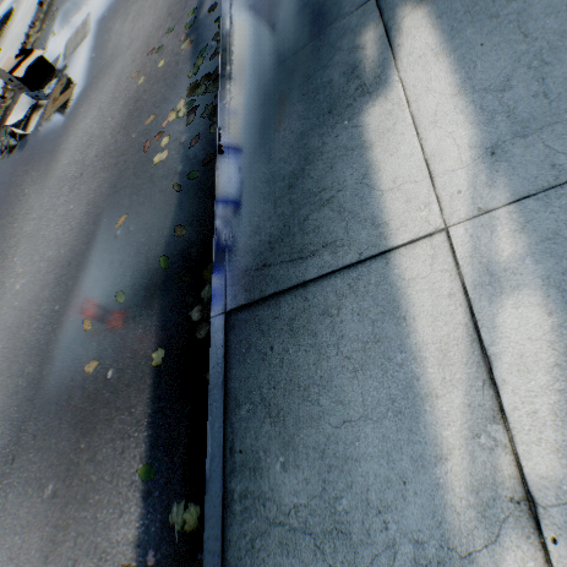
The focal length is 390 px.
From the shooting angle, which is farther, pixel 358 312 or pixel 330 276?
pixel 330 276

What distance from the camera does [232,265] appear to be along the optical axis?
98.0 inches

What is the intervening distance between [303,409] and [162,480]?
125 centimetres

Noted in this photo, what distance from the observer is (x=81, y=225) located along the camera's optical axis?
4650mm

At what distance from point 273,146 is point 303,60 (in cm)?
72

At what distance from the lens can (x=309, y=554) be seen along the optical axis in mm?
1625

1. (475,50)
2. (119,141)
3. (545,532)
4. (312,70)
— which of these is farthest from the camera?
(119,141)

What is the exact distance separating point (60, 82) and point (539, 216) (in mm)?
8813

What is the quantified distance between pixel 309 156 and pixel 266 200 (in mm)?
386

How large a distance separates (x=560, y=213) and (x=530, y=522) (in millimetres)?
1065

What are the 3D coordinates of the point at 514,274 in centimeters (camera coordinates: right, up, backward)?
(89, 3, -144)

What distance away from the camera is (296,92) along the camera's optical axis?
2658 millimetres

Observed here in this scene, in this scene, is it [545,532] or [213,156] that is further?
[213,156]

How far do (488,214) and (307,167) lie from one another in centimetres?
113

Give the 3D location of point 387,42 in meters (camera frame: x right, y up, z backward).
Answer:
(0.64, 1.48, -2.26)

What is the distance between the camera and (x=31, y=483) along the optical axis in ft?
11.4

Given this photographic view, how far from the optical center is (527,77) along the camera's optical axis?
1637 mm

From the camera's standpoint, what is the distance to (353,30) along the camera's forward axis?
2.50 meters

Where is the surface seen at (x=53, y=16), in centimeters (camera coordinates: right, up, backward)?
(-606, 712, -1055)

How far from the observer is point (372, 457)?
1577 mm

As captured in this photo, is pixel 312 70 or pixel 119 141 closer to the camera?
pixel 312 70

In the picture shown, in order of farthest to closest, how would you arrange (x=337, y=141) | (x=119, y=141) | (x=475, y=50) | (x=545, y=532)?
(x=119, y=141)
(x=337, y=141)
(x=475, y=50)
(x=545, y=532)

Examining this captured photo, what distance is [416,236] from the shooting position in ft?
5.73
